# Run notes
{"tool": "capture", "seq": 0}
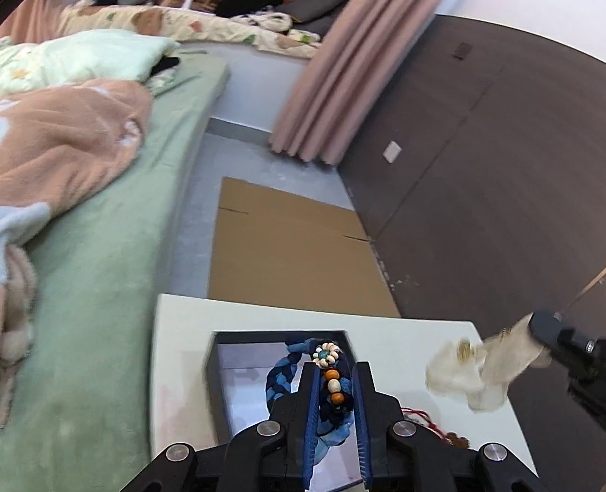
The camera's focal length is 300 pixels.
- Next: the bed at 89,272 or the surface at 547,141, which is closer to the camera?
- the bed at 89,272
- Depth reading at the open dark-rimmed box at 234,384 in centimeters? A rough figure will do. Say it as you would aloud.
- twenty-one centimetres
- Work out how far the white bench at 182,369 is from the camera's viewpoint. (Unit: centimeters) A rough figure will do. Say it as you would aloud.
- twenty centimetres
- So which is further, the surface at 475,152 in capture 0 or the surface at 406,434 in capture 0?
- the surface at 475,152 in capture 0
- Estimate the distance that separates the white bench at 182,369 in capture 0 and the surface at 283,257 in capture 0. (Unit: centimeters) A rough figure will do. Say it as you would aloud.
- eighty-four centimetres
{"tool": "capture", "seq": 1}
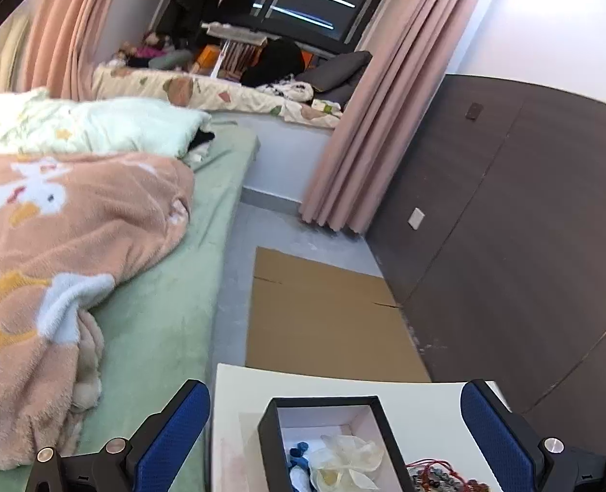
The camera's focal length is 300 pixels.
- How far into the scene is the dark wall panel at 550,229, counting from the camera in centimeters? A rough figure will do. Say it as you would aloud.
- sixty-six centimetres
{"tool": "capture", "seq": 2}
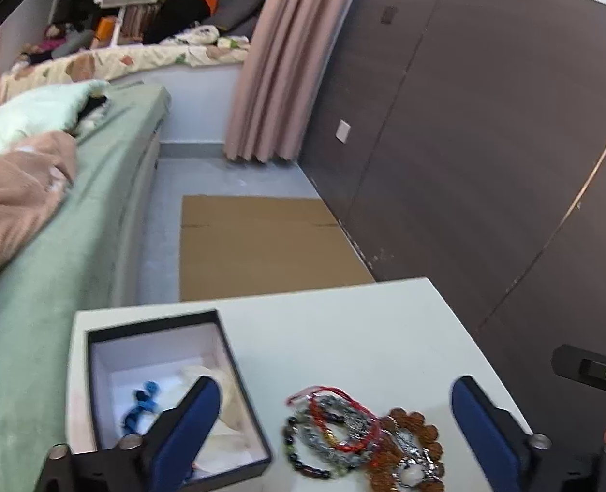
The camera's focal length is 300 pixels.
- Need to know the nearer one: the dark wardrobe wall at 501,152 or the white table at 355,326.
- the white table
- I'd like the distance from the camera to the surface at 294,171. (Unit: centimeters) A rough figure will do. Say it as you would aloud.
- one hundred seventy-one centimetres
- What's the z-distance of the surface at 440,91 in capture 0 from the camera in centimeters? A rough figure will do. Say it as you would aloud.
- one hundred seven centimetres
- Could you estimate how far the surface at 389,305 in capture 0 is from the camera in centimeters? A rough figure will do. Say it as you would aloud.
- one hundred seven centimetres
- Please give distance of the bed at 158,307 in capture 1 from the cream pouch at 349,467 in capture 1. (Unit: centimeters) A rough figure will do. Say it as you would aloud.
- twenty-seven centimetres
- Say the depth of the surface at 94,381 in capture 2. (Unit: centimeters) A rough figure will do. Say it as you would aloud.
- fourteen centimetres
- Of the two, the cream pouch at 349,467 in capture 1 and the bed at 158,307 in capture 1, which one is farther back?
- the bed
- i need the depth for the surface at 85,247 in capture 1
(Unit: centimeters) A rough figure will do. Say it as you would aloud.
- twenty-seven centimetres
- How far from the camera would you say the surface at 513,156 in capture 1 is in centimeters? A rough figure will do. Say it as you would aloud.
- eighty-five centimetres
